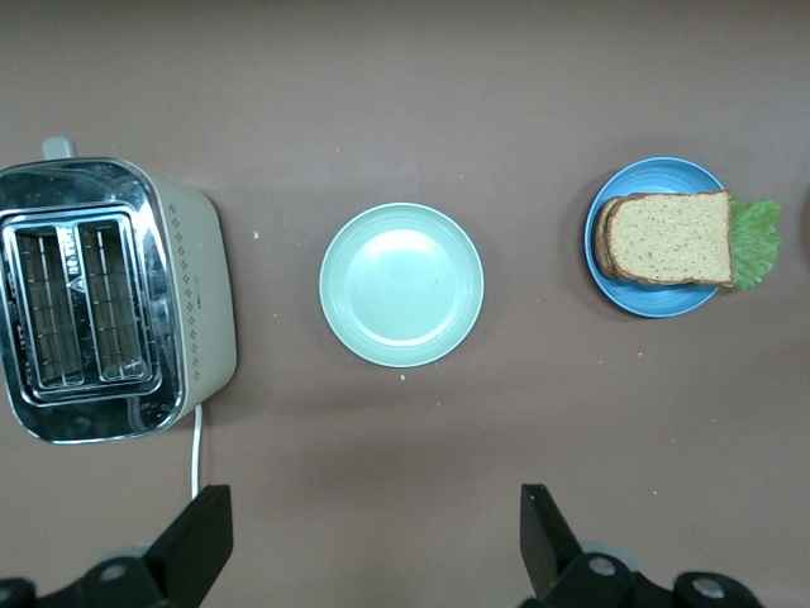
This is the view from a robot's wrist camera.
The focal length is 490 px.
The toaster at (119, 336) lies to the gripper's left.
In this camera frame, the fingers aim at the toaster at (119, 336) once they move up.
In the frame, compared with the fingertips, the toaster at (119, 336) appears higher.
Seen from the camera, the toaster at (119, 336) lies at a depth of 45 cm.
